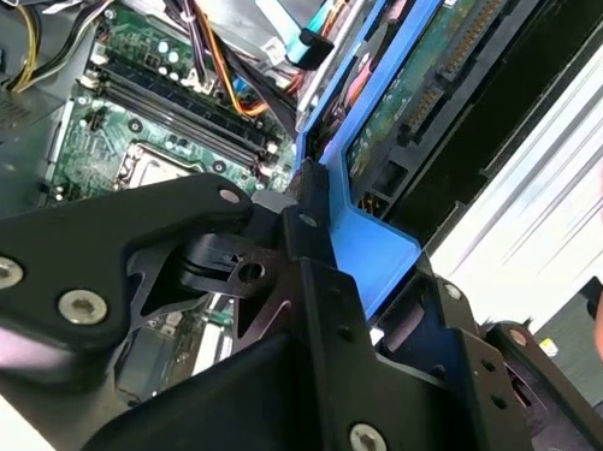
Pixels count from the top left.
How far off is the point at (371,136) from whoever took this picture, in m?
0.148m.
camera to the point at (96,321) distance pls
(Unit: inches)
2.6in.
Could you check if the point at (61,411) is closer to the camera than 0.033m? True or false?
False.
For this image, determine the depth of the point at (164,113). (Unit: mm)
386mm.
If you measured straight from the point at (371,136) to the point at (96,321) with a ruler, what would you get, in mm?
104mm.
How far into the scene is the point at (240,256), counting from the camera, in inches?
4.2in.
